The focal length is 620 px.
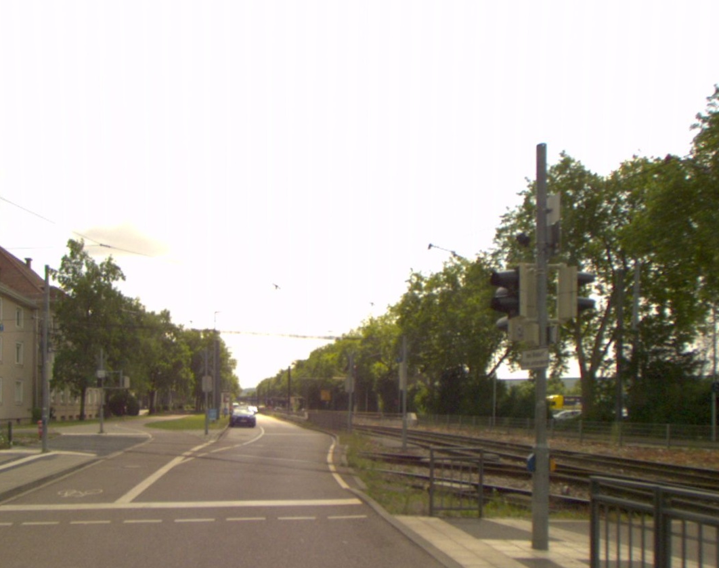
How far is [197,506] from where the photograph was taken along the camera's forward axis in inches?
371

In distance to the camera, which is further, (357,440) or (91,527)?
(357,440)

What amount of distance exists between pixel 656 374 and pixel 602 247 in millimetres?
15774

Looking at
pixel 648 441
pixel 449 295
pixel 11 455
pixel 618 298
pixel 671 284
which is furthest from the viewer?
pixel 449 295

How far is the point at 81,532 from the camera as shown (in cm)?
736

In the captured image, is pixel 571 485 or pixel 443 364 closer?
pixel 571 485

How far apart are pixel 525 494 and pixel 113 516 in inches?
250

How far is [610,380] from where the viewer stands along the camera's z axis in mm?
46523

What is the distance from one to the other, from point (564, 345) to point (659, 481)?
146 ft

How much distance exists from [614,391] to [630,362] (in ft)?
19.9

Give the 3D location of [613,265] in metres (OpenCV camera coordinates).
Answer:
(18.47, -0.77, 52.00)

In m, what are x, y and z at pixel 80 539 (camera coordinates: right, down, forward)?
(-3.59, 3.21, 6.97)

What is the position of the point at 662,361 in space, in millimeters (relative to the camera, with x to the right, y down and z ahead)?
(17322, 4934, 39770)

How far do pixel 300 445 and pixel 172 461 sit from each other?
3831 millimetres

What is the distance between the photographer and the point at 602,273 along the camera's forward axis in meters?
56.9

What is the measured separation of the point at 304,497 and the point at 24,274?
62464mm

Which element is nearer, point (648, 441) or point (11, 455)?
point (11, 455)

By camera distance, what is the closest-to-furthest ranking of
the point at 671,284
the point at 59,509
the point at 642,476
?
the point at 59,509 → the point at 642,476 → the point at 671,284

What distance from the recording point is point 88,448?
67.3ft

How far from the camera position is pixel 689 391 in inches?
1487

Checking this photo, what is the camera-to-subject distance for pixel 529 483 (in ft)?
35.6

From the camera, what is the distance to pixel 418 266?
72271 mm

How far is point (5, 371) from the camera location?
4162 centimetres
